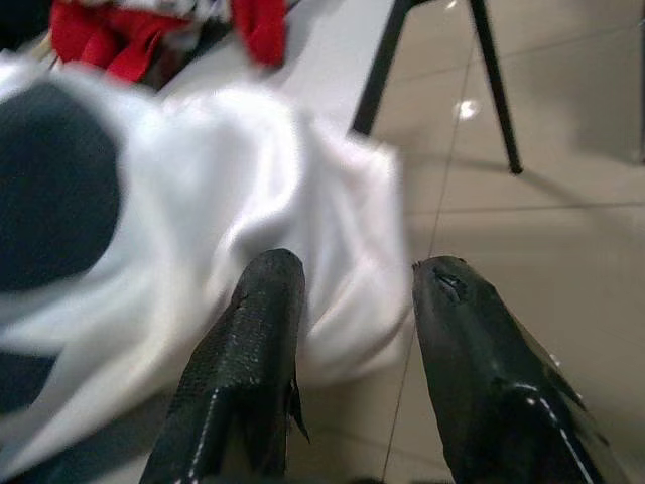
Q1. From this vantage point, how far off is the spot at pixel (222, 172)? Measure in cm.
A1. 12

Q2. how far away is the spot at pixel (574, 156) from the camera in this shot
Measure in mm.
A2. 895

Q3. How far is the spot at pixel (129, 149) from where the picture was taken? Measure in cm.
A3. 10

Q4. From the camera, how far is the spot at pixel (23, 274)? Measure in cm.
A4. 8

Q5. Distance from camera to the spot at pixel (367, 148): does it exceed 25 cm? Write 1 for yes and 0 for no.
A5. 0

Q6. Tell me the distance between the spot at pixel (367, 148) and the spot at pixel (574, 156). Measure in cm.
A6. 93

